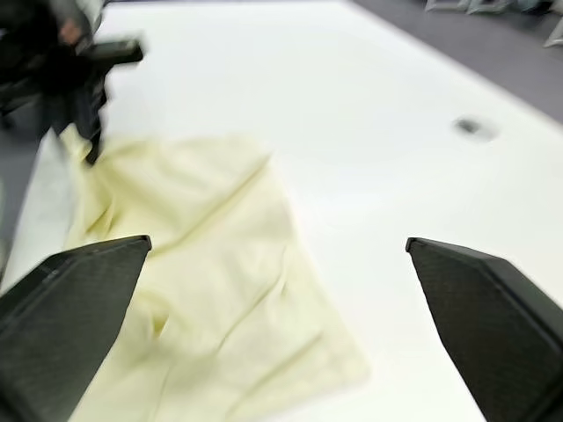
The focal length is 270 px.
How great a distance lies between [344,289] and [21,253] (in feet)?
0.883

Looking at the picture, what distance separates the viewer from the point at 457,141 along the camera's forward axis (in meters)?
0.356

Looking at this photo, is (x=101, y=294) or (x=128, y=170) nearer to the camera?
(x=101, y=294)

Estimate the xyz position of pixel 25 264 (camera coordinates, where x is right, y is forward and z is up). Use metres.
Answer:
(-0.207, 0.215, -0.031)

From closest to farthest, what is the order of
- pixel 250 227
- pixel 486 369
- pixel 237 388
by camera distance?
pixel 486 369 → pixel 237 388 → pixel 250 227

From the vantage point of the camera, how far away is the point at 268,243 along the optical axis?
0.790 feet

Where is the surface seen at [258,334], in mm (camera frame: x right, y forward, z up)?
(-16, 194, -79)

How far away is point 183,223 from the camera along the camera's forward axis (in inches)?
9.78

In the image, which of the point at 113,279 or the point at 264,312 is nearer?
the point at 113,279

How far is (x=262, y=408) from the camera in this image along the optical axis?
0.559 feet

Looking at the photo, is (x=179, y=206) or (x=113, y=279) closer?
(x=113, y=279)

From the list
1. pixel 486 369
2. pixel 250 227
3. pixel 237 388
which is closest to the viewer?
pixel 486 369

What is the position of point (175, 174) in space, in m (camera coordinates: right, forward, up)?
(-0.111, 0.283, 0.054)

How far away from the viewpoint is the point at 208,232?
24.7cm

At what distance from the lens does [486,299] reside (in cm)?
6.3

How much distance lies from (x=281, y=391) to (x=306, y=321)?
0.048m

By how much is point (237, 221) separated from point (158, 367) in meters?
0.132

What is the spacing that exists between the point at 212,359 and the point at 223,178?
178 millimetres

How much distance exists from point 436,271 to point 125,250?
9.9 centimetres

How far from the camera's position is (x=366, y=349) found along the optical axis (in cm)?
19.1

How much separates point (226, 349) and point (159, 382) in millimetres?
45

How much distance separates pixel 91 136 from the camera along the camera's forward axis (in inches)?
9.29

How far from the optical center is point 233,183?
0.285 meters
